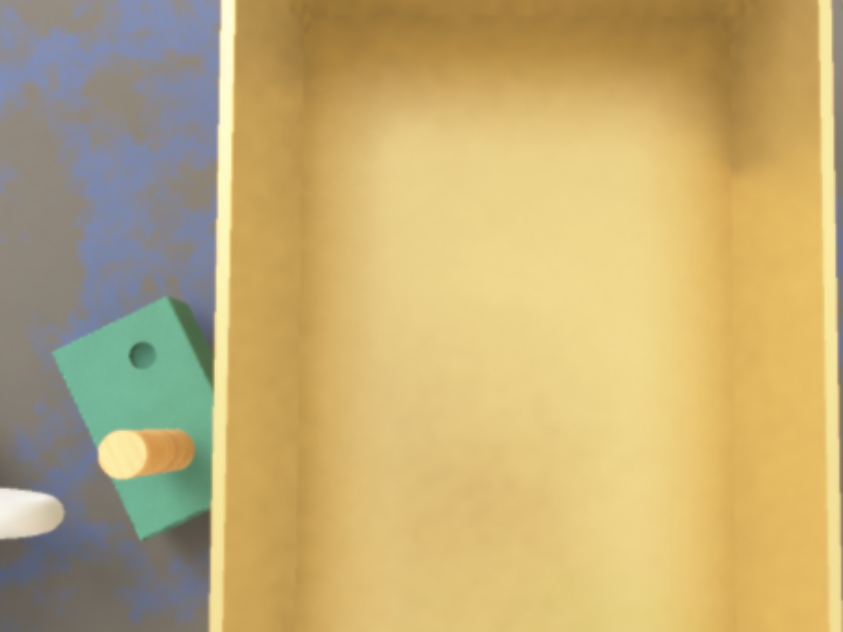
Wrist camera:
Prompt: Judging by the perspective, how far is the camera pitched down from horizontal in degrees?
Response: 83°

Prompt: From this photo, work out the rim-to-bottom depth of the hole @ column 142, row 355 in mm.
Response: 4 millimeters

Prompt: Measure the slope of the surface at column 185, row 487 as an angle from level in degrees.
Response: 0°

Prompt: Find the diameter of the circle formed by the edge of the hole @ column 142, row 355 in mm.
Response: 9 millimeters

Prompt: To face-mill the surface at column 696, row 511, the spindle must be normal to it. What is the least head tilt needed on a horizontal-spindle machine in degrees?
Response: 90°

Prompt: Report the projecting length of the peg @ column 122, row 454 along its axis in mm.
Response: 47 millimeters

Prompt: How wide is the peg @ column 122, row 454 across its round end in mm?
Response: 13 millimeters

